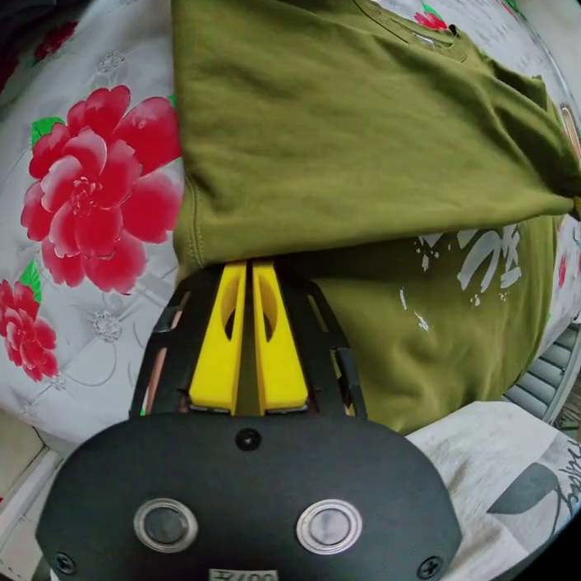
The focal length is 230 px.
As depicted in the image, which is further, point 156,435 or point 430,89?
point 430,89

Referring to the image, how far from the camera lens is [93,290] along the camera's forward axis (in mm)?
162

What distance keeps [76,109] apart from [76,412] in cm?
34.9

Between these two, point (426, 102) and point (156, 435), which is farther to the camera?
point (426, 102)

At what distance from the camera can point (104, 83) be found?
11.6 centimetres

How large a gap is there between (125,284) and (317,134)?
207 mm

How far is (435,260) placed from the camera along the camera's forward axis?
21.2 cm

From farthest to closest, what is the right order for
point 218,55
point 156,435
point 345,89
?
1. point 345,89
2. point 218,55
3. point 156,435

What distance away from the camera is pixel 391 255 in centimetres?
20.5

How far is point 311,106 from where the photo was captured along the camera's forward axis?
151mm

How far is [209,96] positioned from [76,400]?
0.34 meters

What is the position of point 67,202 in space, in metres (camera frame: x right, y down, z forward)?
(-0.207, -0.077, 0.138)

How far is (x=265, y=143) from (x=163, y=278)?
13.9 cm

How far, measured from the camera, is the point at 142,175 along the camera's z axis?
0.491 ft

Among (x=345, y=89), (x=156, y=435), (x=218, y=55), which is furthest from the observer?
(x=345, y=89)

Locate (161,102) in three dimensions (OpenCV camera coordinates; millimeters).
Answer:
(-109, -165, 137)

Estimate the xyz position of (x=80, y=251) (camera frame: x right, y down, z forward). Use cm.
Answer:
(-19.0, -3.1, 15.2)

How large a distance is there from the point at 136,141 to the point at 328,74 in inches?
7.19

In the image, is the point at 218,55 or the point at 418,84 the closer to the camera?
the point at 218,55

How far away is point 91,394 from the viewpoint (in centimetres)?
18.0

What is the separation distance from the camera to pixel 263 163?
15.9 cm

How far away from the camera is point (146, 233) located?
16.1 cm

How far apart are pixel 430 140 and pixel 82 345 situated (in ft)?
1.33
